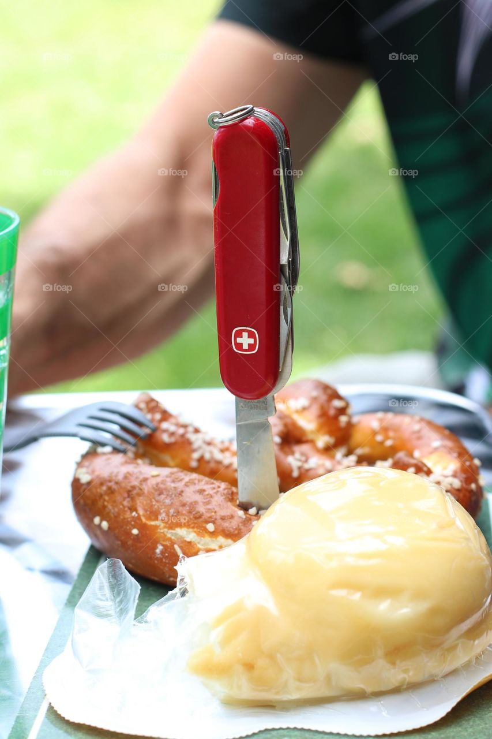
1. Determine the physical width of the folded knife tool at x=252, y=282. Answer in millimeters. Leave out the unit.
23
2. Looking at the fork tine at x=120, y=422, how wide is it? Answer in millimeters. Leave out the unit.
3
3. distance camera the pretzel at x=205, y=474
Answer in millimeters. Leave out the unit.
436
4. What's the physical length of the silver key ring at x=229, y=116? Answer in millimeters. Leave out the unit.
14
